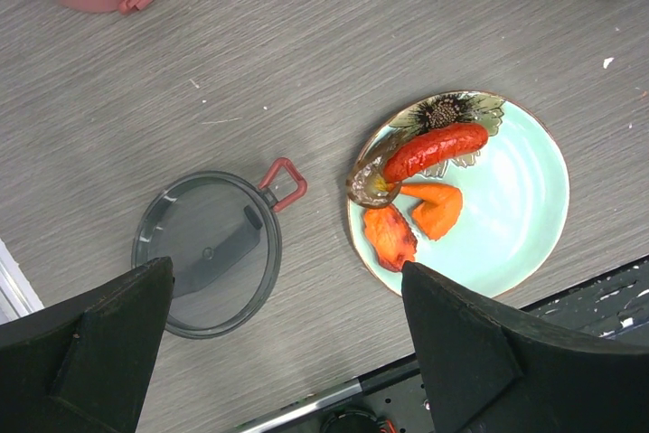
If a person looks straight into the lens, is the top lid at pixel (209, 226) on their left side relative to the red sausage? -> no
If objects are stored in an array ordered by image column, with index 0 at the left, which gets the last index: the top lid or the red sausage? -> the red sausage
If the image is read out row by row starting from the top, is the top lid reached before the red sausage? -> no
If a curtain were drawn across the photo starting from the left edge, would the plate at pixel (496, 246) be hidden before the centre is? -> no
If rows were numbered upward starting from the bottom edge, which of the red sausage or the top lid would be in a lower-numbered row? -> the top lid
